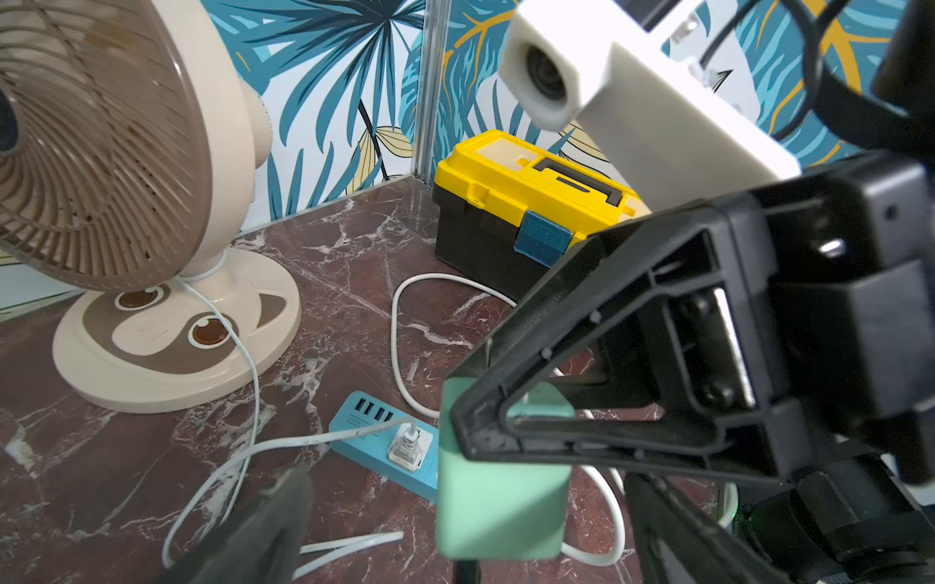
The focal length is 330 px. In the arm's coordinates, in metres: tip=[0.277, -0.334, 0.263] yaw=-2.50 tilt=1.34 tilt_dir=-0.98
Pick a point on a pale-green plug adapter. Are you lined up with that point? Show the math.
Pale-green plug adapter: at (497, 499)
Spot straight below the gripper: (467, 475)
Error right in the picture ≈ 0.010 m
Error up in the picture ≈ -0.004 m
Picture right, in the arm's axes = (cos(yaw), sin(yaw)) = (cos(-2.50), sin(-2.50)) = (-0.801, -0.598)
Picture up, in the arm's axes = (-sin(yaw), cos(yaw)) = (0.598, -0.801)
Move = error right × picture right + error up × picture up = 0.010 × (-0.801, -0.598) + (-0.004) × (0.598, -0.801) = (-0.010, -0.003) m
New position = tip + move = (0.277, -0.334) + (-0.010, -0.003) = (0.267, -0.337) m
Length of the move = √((-0.010)² + (-0.003)²) = 0.010 m
Lined up (within 0.02 m)? 0.010 < 0.02, so yes
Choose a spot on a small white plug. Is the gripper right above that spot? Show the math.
Small white plug: at (405, 447)
Spot straight below the gripper: (467, 475)
Error right in the picture ≈ -0.008 m
Error up in the picture ≈ 0.107 m
Picture right, in the arm's axes = (cos(yaw), sin(yaw)) = (cos(-2.50), sin(-2.50)) = (-0.801, -0.598)
Picture up, in the arm's axes = (-sin(yaw), cos(yaw)) = (0.598, -0.801)
Move = error right × picture right + error up × picture up = -0.008 × (-0.801, -0.598) + 0.107 × (0.598, -0.801) = (0.070, -0.081) m
New position = tip + move = (0.277, -0.334) + (0.070, -0.081) = (0.347, -0.415) m
Length of the move = √(0.070² + (-0.081)²) = 0.107 m
Lined up (within 0.02 m)? 0.107 ≥ 0.02, so no
